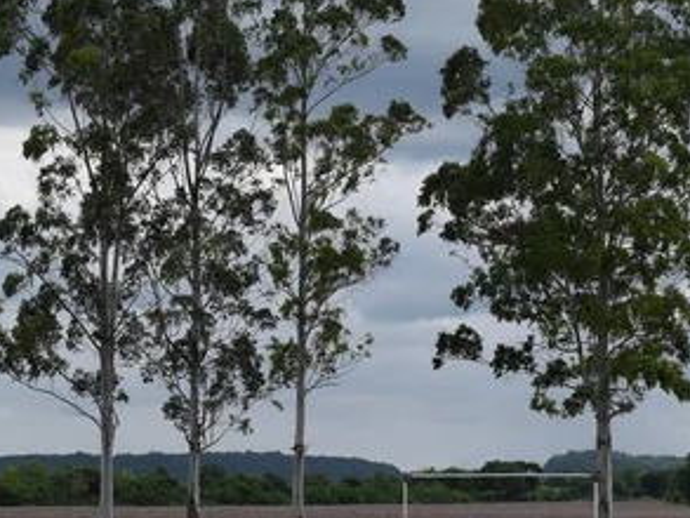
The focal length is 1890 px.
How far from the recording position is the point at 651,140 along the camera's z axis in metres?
53.2

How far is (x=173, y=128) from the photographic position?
5722 cm

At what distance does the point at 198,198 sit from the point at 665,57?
1452 centimetres

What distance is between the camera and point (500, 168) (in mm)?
54198

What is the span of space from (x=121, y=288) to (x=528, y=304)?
488 inches

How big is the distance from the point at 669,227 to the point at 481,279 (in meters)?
5.80

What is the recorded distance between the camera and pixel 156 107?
5719 cm

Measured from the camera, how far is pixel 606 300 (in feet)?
174

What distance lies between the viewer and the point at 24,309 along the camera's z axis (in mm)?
56618

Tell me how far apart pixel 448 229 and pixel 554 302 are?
3925 mm

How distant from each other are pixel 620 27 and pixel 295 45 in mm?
9412

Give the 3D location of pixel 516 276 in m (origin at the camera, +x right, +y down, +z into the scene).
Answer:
(4.88, 0.50, 53.68)

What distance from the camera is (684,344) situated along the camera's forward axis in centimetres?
5289

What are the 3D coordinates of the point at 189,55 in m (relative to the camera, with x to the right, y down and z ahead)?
(-4.78, -6.26, 57.75)

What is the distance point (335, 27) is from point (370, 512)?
19.3 meters

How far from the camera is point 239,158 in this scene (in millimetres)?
56664

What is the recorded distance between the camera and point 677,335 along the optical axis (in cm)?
5281
